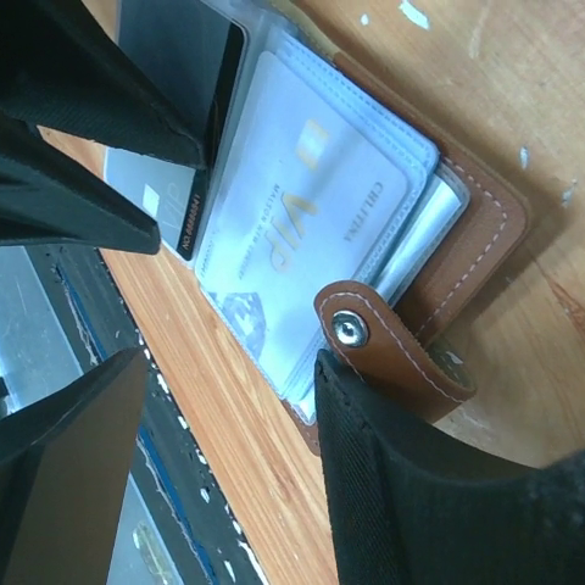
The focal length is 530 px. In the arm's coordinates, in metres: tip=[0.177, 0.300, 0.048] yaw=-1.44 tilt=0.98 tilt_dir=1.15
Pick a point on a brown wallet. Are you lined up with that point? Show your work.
Brown wallet: at (391, 360)
Going straight down, the gripper lands at: (271, 339)
Gap right in the picture: about 0.047 m
Gap up in the picture: about 0.018 m, after correcting for the viewing angle (in raw pixels, the point is below the landing spot)
Picture right, in the arm's axes = (cos(yaw), sin(yaw)) = (cos(-1.44), sin(-1.44)) = (0.130, -0.991)
Picture up, in the arm's axes = (-sin(yaw), cos(yaw)) = (0.991, 0.130)
Move = gap right * picture right + gap up * picture up = 0.047 * (0.130, -0.991) + 0.018 * (0.991, 0.130) = (0.024, -0.044) m
Goal = tip + move = (0.177, 0.300) + (0.024, -0.044) = (0.201, 0.256) m
Distance to move = sqrt(0.024^2 + (-0.044)^2) = 0.050 m
Lined up (within 0.02 m)? 0.050 >= 0.02, so no
